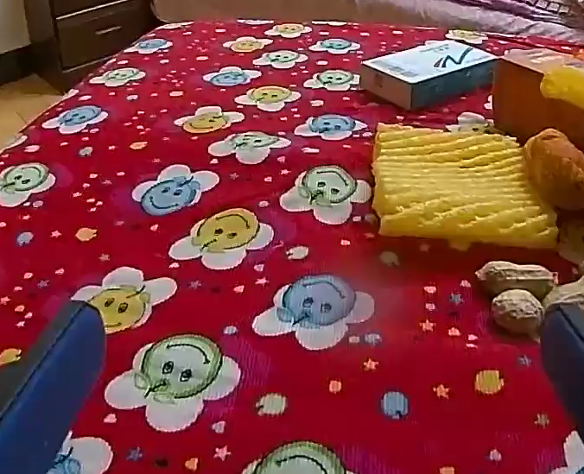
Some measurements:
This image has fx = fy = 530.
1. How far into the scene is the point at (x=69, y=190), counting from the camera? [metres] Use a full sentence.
The depth of the point at (x=69, y=190) is 0.252 m.
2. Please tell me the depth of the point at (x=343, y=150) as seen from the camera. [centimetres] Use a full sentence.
In this image, the depth of the point at (x=343, y=150) is roughly 27.6 cm.
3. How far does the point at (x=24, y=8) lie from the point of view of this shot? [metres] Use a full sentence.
Relative to the camera, the point at (x=24, y=8) sits at a depth of 1.755 m.
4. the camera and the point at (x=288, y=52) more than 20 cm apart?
yes
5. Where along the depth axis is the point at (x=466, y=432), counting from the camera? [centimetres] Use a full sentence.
Seen from the camera, the point at (x=466, y=432) lies at a depth of 14.4 cm.
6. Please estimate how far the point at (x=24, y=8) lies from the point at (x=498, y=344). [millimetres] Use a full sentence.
In the real scene, the point at (x=24, y=8) and the point at (x=498, y=344) are separated by 2146 mm, point to point.
